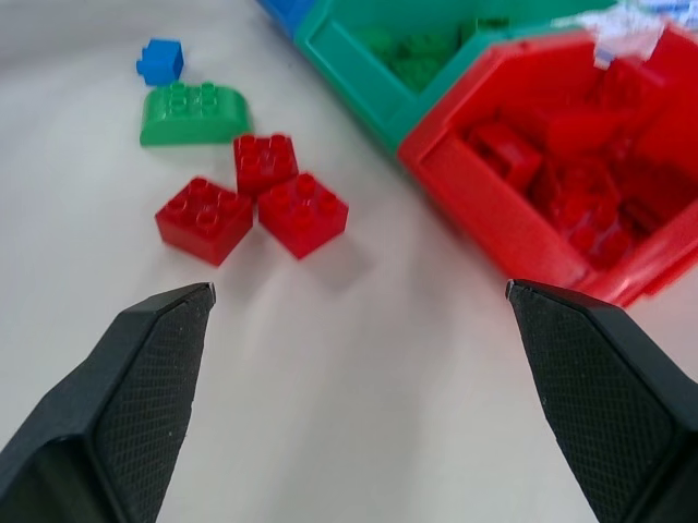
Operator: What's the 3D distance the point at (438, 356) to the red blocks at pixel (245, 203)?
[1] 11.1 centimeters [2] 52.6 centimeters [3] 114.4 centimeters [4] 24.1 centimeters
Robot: 1
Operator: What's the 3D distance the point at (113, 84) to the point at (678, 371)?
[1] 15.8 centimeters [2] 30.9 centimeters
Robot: 2
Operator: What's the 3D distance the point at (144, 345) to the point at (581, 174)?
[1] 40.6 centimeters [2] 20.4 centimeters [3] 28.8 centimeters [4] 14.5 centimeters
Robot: 2
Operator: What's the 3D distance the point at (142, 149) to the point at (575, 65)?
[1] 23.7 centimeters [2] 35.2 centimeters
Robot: 1
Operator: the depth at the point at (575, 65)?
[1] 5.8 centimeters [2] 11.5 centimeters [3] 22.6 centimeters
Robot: 3
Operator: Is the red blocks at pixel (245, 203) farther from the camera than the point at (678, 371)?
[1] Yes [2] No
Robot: 1
